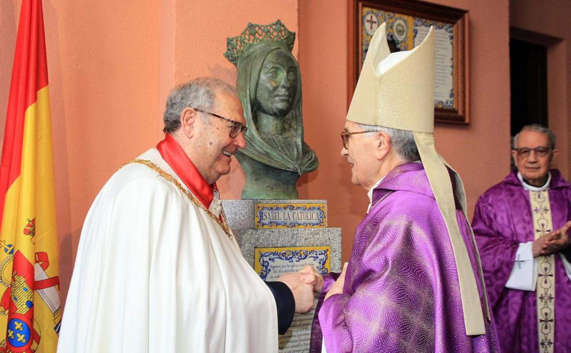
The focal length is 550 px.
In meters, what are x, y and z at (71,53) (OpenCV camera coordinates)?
(-1.24, -0.71, 3.19)

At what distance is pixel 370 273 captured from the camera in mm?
1753

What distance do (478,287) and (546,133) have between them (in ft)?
7.89

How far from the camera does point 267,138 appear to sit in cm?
296

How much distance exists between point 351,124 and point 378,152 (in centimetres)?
16

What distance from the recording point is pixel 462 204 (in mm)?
2010

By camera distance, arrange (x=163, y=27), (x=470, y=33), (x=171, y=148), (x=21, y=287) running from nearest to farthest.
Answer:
1. (x=171, y=148)
2. (x=21, y=287)
3. (x=163, y=27)
4. (x=470, y=33)

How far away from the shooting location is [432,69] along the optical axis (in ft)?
6.64

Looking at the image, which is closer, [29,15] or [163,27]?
[29,15]

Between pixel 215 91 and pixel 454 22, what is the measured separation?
326 centimetres

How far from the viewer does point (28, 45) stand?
2.73 metres

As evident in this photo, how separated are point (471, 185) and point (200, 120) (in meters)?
3.37

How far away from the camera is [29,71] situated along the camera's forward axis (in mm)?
2736

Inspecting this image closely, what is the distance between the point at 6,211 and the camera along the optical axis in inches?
103

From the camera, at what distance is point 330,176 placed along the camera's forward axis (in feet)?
13.3

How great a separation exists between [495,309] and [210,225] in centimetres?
244

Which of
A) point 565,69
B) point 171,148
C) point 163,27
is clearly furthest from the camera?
point 565,69

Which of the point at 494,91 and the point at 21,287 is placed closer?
the point at 21,287

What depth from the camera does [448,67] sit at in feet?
15.4

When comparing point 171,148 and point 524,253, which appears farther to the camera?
point 524,253

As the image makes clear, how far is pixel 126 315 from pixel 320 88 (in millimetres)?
2659

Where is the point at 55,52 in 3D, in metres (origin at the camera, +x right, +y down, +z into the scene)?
(-1.31, -0.71, 3.14)

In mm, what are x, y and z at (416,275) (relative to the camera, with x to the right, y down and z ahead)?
(407, 309, 1720)
